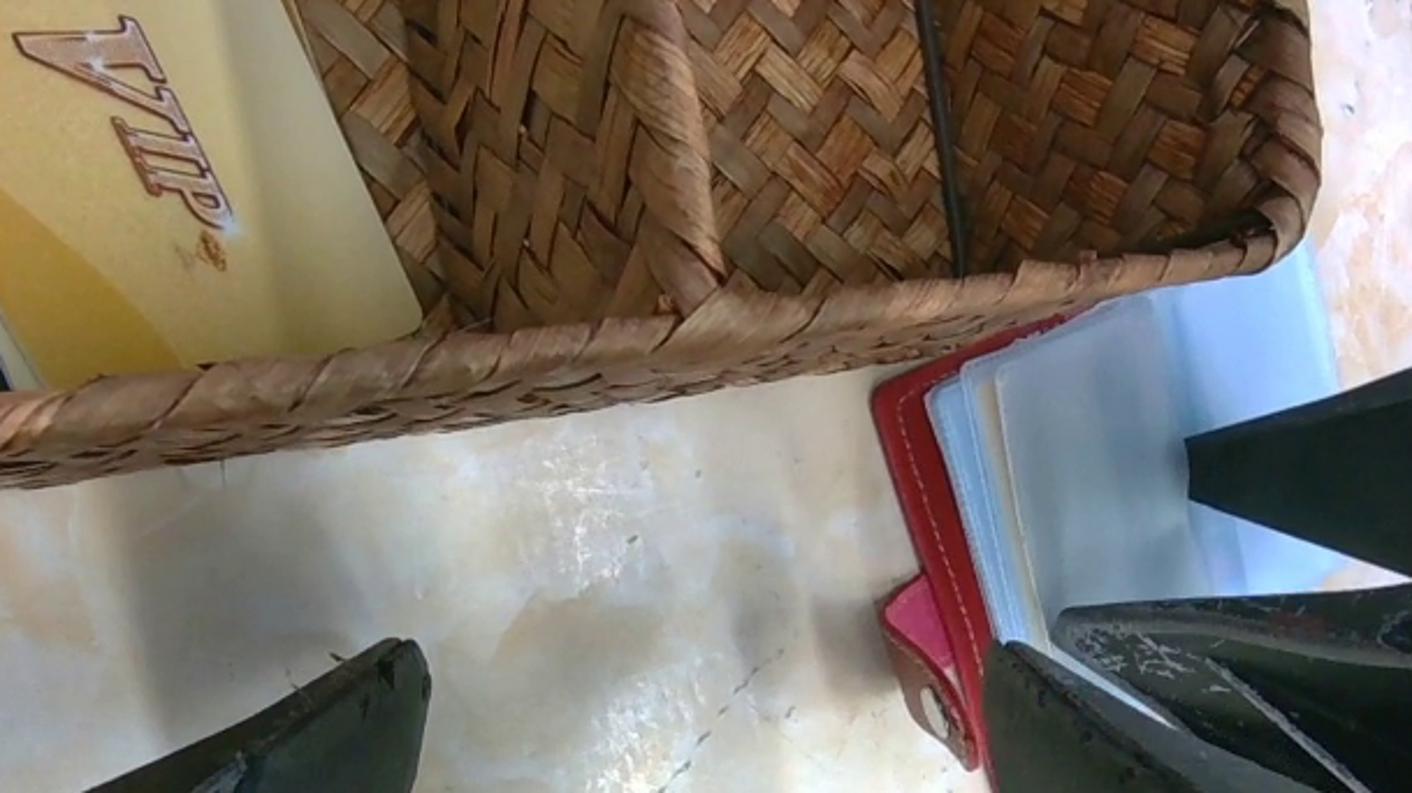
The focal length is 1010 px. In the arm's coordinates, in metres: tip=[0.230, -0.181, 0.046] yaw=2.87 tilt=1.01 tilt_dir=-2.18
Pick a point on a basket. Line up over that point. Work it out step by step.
Basket: at (1056, 168)
Going straight down, the gripper lands at: (607, 654)
Error right in the picture ≈ 0.075 m
Error up in the picture ≈ 0.092 m
Picture right, in the arm's axes = (cos(yaw), sin(yaw)) = (cos(2.87), sin(2.87)) = (-0.963, 0.268)
Picture up, in the arm's axes = (-sin(yaw), cos(yaw)) = (-0.268, -0.963)
Move = error right × picture right + error up × picture up = 0.075 × (-0.963, 0.268) + 0.092 × (-0.268, -0.963) = (-0.097, -0.068) m
Goal = tip + move = (0.230, -0.181) + (-0.097, -0.068) = (0.133, -0.249) m
Length of the move = √((-0.097)² + (-0.068)²) = 0.118 m
Already lined up (within 0.02 m)? 0.118 ≥ 0.02, so no
